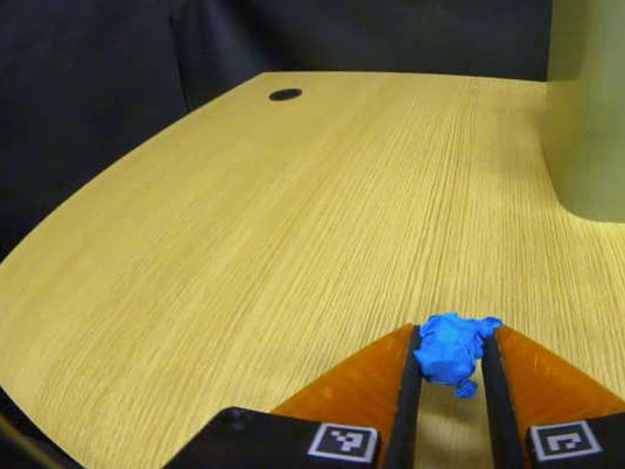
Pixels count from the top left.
The spot at pixel (176, 57) or the crumpled paper at pixel (455, 349), which one's closer?
crumpled paper at pixel (455, 349)

What depth would a depth sensor at the camera report for the wooden table at pixel (238, 242), in meters? Just the number.
0.290

Compare the spot at pixel (190, 307) with the spot at pixel (345, 128): which one is closer to the camera?
spot at pixel (190, 307)

Work out how far the spot at pixel (442, 207) is from the camera's viewpoint. Answer in meters. Just the number.
0.280

What depth does the camera see the spot at pixel (582, 114) at, in meters? Just the number.
0.187

Which one is less deep in the scene, the spot at pixel (448, 376) or the spot at pixel (264, 355)?
spot at pixel (448, 376)

How far off is the spot at pixel (176, 57) from the crumpled paper at pixel (455, 349), in meters? Just the number.
0.834

